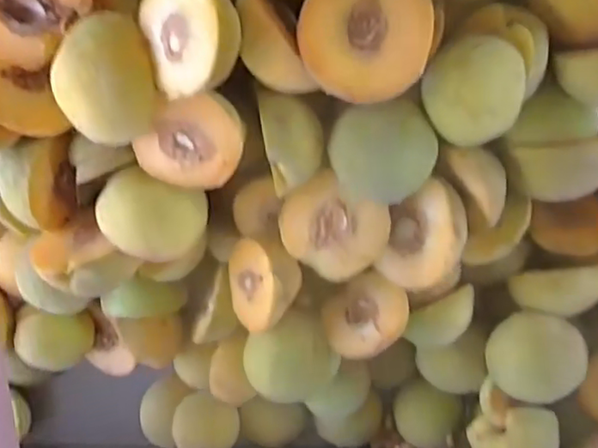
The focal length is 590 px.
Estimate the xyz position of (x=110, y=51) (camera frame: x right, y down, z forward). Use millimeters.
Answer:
(-91, -83, 291)

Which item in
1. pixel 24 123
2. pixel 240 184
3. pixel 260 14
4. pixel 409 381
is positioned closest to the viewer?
pixel 260 14

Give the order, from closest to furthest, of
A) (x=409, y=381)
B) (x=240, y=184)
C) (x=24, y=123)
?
(x=24, y=123)
(x=240, y=184)
(x=409, y=381)

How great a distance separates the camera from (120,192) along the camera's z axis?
337 millimetres

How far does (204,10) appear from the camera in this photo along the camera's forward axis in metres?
0.27

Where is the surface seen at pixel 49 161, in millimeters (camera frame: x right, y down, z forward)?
(-145, -36, 345)

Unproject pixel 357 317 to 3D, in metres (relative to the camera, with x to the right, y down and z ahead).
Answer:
(0.037, 0.058, 0.367)

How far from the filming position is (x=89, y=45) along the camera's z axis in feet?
0.94

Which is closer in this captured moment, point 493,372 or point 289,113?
point 289,113

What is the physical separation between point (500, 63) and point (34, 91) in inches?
9.51

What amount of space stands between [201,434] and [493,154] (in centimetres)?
27.4

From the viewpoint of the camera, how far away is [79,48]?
0.29 m

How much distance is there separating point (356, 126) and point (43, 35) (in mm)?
168

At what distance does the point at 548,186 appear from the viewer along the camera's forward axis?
0.33m

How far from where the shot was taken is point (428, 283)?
0.34 metres

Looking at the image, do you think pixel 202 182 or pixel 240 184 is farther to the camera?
pixel 240 184

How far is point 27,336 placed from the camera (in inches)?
15.94

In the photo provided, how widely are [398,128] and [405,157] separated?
0.02 m

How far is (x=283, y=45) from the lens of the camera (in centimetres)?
28.9

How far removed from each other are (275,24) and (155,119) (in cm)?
7.7

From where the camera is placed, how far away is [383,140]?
0.31m

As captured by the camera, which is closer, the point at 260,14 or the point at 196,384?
the point at 260,14

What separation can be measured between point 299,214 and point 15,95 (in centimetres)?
16.7
